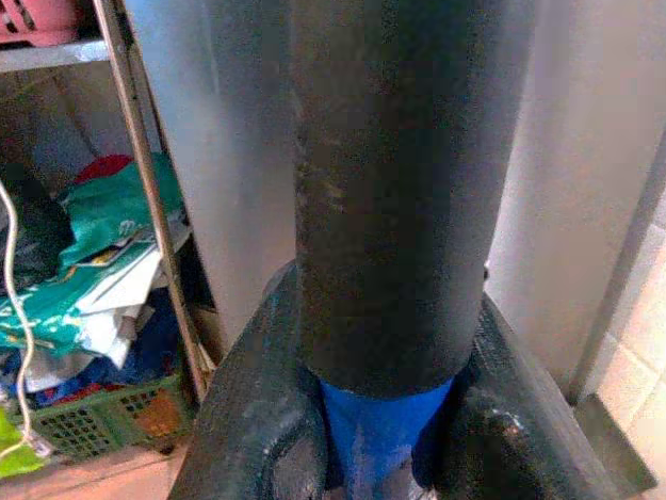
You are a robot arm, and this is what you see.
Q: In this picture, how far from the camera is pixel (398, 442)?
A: 0.061 meters from the camera.
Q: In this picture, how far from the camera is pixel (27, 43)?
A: 0.518 meters from the camera.
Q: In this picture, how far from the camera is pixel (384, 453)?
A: 0.062 meters from the camera.
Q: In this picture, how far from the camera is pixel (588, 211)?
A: 0.538 meters from the camera.
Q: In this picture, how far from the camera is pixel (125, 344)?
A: 0.668 meters from the camera.
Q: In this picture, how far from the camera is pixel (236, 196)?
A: 0.401 meters from the camera.
